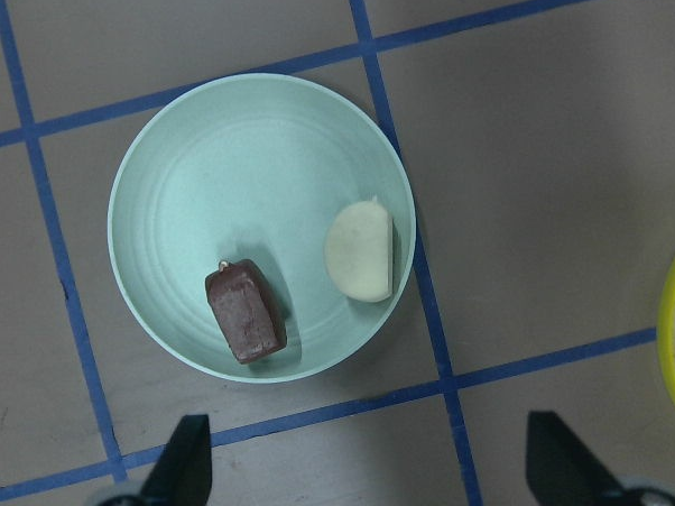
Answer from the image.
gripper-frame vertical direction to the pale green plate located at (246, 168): up
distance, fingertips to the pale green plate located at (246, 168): 23.3 cm
